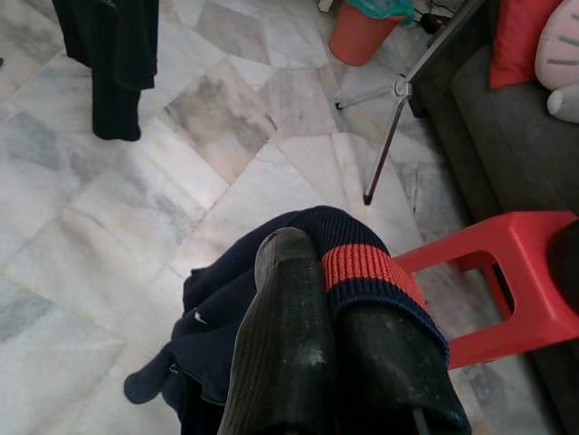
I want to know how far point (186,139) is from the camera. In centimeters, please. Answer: Somewhere near 106.1 centimeters.
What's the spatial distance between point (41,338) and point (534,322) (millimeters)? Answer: Just about 1011 millimeters.
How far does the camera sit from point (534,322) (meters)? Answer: Point (534,322) sits about 0.746 meters away.
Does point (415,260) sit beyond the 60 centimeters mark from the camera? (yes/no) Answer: yes
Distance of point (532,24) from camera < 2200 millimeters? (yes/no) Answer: yes
